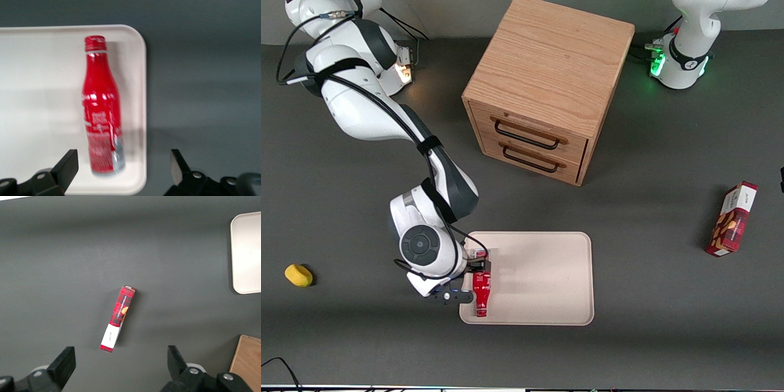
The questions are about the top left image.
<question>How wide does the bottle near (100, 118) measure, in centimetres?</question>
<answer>About 4.6 centimetres.</answer>
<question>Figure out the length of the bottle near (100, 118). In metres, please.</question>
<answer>Roughly 0.181 metres.</answer>
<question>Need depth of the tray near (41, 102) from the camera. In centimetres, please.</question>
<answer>Depth: 24.9 centimetres.</answer>
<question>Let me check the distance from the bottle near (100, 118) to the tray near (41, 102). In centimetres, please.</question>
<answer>Best guess: 11.9 centimetres.</answer>
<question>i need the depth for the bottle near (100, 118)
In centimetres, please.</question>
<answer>It's about 19.5 centimetres away.</answer>
